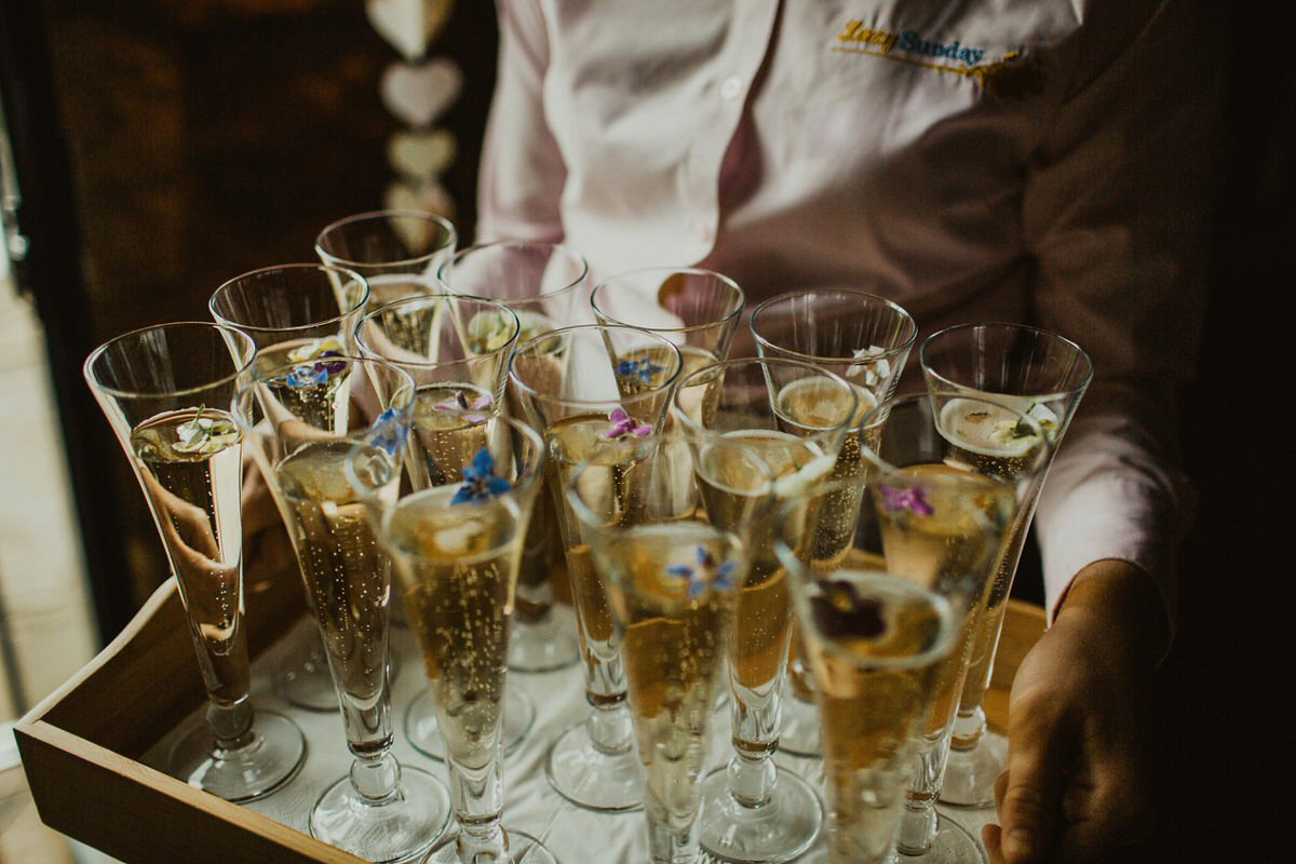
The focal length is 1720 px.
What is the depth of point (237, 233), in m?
1.55
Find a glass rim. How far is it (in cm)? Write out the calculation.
Position in the image: (402, 466)
Edge pixels: (345, 473), (544, 449)
Size in pixels = √((544 − 345)² + (473 − 449)²) = 200 px
Real size ≈ 7.0 cm
Depth = focal length × real size / size in pixels = 1720 × 7.0 / 200 = 60.2 cm
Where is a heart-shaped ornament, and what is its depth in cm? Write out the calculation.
Position in the image: (420, 90)
Edge pixels: (382, 99), (462, 78)
Size in pixels = √((462 − 382)² + (99 − 78)²) = 83 px
Real size ≈ 7.0 cm
Depth = focal length × real size / size in pixels = 1720 × 7.0 / 83 = 145.1 cm
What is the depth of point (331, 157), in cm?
155.6
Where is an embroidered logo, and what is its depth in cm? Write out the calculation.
Position in the image: (946, 57)
Edge pixels: (837, 34), (1042, 83)
Size in pixels = √((1042 − 837)² + (83 − 34)²) = 211 px
Real size ≈ 10.2 cm
Depth = focal length × real size / size in pixels = 1720 × 10.2 / 211 = 83.1 cm
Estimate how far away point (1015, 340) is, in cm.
73.7
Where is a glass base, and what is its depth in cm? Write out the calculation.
Position in the image: (241, 761)
Edge pixels: (169, 770), (305, 748)
Size in pixels = √((305 − 169)² + (770 − 748)²) = 138 px
Real size ≈ 5.8 cm
Depth = focal length × real size / size in pixels = 1720 × 5.8 / 138 = 72.3 cm
